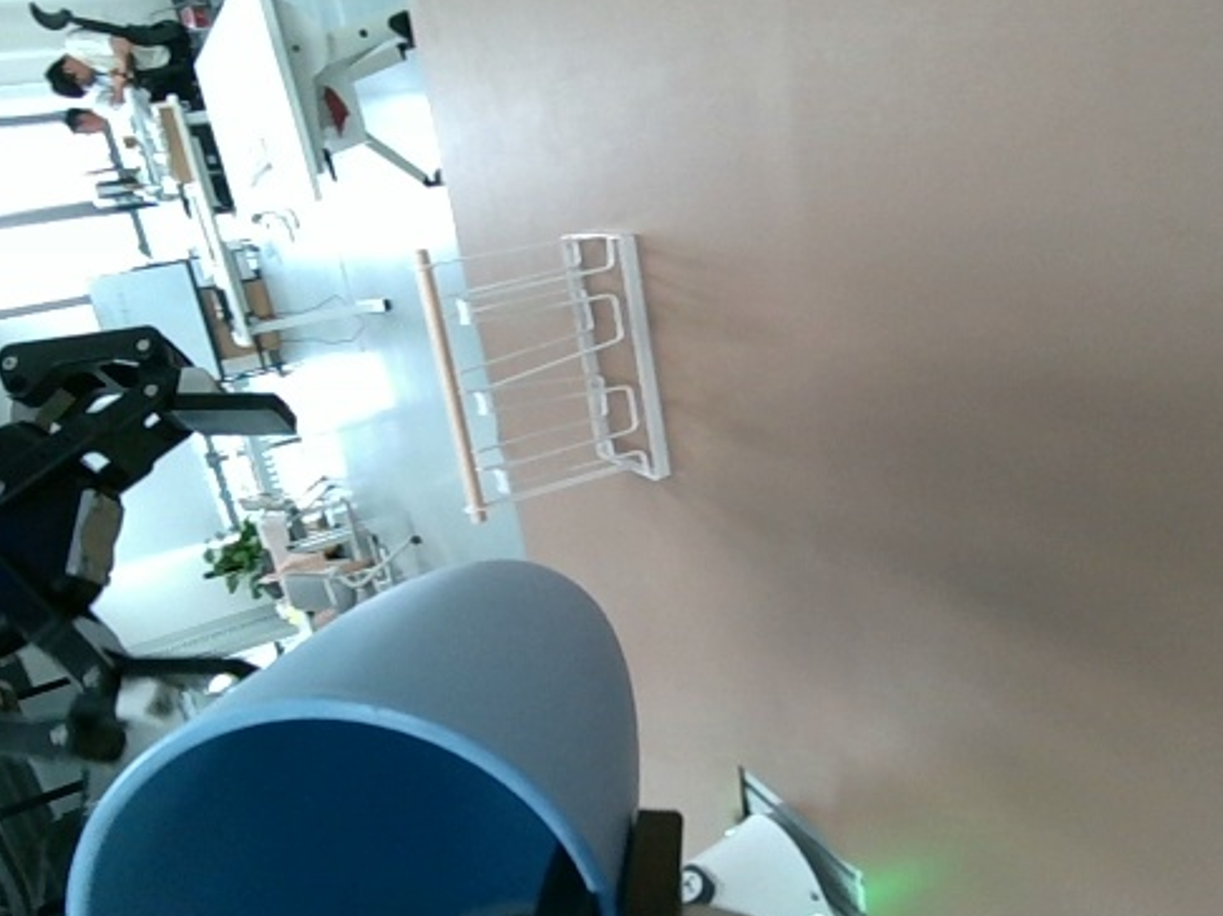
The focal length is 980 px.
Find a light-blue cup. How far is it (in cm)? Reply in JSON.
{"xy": [388, 786], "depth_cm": 20.0}
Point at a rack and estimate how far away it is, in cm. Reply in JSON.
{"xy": [544, 298], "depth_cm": 108.4}
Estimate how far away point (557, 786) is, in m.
0.13
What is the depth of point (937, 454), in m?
0.60
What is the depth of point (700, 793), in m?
1.14
